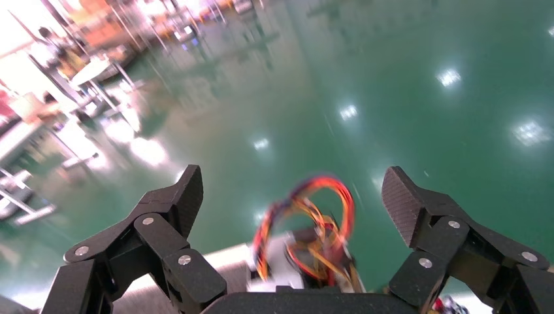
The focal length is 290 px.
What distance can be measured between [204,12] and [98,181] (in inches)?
188.16

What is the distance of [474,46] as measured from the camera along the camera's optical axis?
210.6cm

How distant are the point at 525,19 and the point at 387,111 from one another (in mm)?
1302

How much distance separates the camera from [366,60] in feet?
8.377

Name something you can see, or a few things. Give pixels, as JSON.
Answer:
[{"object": "wires", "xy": [348, 210]}]

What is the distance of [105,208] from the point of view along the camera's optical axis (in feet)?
8.695

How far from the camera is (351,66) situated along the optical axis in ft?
8.486

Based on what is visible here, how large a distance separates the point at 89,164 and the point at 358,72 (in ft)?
10.552

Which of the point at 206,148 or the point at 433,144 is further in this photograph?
the point at 206,148

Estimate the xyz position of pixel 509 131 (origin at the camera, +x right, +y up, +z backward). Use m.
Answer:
(1.229, 0.152, -1.490)

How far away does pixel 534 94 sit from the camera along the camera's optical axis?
1599 mm

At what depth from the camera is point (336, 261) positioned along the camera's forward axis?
32.9 cm

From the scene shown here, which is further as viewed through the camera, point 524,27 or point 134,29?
point 134,29

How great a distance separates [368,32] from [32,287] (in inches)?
147.27

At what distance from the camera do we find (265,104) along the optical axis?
276.8 centimetres

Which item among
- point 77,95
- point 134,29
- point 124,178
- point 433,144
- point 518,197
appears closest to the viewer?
point 518,197

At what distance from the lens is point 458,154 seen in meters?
1.517

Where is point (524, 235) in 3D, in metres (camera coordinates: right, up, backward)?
(0.980, -0.301, -1.114)
